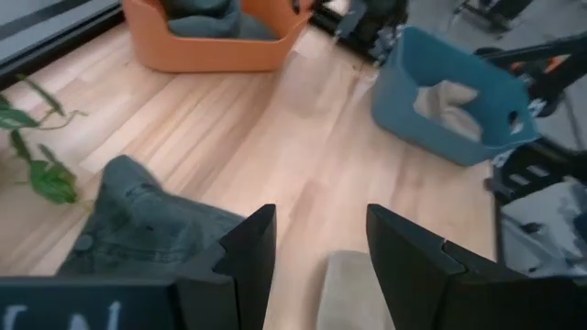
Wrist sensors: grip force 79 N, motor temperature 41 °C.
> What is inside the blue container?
A beige, cloth-like item is in the blue container.
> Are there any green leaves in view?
Yes, on the left side.
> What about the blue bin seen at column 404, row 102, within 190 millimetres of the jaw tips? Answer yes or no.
No.
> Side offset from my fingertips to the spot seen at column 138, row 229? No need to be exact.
Left: 175 millimetres.
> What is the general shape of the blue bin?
Roughly rectangular, with rounded corners
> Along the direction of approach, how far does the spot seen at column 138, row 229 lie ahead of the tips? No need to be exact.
170 millimetres.
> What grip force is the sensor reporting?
The grip force is 79 N.
